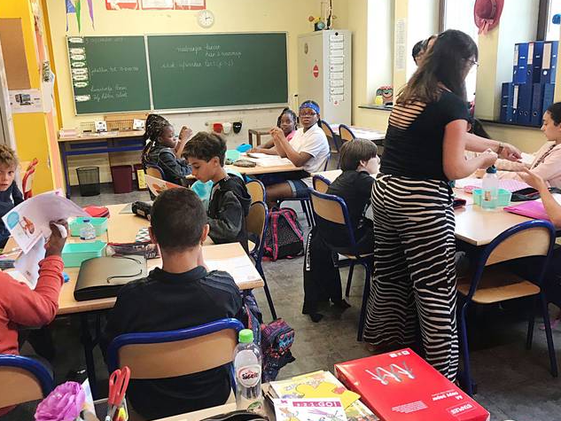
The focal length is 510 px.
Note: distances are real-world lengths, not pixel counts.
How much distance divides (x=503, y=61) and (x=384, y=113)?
1926 millimetres

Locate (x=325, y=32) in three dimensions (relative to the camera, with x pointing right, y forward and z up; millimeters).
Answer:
(606, 6825, 2395)

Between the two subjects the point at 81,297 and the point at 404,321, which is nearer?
the point at 81,297

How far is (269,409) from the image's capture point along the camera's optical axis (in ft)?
3.62

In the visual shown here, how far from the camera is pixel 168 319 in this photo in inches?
58.4

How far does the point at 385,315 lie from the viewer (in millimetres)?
2620

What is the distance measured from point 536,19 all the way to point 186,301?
4.66 meters

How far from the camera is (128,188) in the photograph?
23.1 feet

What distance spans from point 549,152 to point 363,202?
4.20ft

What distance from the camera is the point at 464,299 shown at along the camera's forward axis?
235cm

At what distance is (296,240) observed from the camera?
4231mm

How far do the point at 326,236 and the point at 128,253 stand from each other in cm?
124

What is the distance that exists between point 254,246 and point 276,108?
532cm

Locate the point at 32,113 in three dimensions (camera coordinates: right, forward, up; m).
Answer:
(-2.41, 4.88, 0.94)

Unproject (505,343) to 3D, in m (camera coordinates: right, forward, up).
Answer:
(1.24, 2.83, -0.74)

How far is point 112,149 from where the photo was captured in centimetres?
672

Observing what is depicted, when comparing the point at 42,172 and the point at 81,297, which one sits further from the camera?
the point at 42,172

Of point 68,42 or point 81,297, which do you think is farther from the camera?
point 68,42

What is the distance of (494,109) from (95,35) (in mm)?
5152

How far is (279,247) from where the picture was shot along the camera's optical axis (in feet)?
13.7

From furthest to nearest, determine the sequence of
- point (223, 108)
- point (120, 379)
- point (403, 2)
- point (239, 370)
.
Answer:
point (223, 108), point (403, 2), point (239, 370), point (120, 379)

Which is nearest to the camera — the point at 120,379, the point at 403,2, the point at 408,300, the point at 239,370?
the point at 120,379

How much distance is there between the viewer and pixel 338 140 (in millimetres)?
5934
